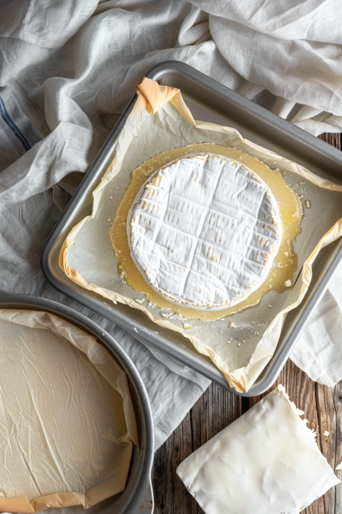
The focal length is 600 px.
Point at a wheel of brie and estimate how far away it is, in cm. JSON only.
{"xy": [204, 231], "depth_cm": 51.2}
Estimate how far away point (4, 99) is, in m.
0.551
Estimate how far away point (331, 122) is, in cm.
54.5
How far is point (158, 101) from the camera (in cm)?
51.3
